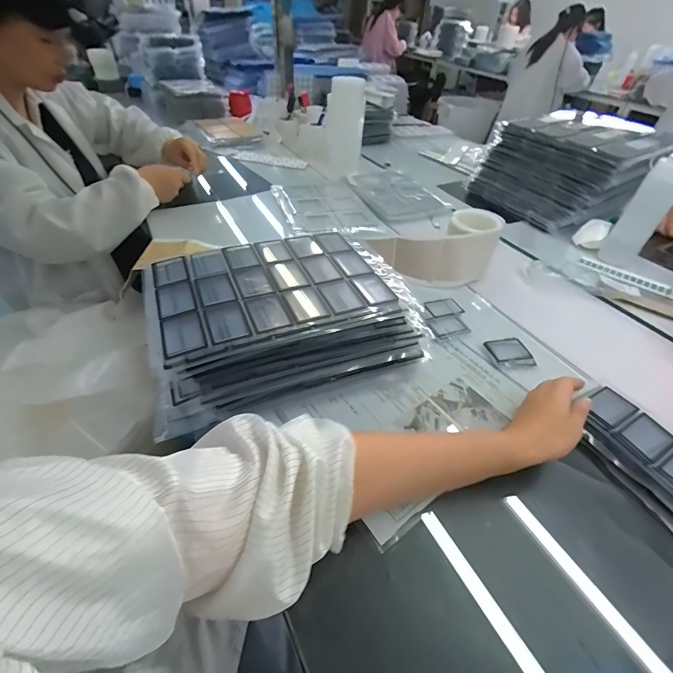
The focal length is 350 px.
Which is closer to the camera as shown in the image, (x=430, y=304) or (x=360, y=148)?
(x=430, y=304)

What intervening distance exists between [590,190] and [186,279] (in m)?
0.834

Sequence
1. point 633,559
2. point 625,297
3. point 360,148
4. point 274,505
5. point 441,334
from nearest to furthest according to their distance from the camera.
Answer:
point 274,505 < point 633,559 < point 441,334 < point 625,297 < point 360,148

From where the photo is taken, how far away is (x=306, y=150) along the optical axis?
1190 mm

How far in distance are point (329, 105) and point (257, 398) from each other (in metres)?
0.964

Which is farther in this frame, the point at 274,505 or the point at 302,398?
the point at 302,398

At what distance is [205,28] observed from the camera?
5.551 feet

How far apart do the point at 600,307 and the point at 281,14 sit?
122.2 centimetres

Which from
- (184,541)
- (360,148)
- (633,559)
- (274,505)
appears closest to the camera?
(184,541)

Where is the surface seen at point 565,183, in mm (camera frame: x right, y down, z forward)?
(526, -351, 800)

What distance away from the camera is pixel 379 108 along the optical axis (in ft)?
3.895

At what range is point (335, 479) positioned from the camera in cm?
28.2

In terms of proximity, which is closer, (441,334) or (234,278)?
(234,278)

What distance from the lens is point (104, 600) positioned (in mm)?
173

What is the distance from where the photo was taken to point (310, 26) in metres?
1.765

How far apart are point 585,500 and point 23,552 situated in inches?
19.21

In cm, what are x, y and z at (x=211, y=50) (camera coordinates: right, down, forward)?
(-68.5, -157.1, 191.4)

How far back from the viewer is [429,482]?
352 mm

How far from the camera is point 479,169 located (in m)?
0.943

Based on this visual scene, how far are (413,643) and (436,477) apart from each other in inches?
5.58

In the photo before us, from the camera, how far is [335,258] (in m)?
0.488

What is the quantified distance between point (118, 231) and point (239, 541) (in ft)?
2.501

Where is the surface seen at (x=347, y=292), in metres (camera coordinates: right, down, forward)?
(0.013, -0.056, 0.441)
